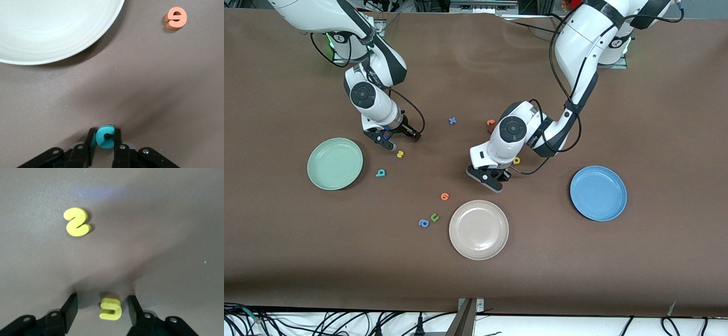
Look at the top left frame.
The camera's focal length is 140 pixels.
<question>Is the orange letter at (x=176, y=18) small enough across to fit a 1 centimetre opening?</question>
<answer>no</answer>
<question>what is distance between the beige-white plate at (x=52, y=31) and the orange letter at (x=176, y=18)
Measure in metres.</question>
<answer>~0.147 metres</answer>
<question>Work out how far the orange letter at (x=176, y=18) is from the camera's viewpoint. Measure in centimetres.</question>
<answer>~16.5 centimetres</answer>
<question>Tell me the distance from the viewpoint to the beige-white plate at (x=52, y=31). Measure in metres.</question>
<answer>~0.153 metres</answer>
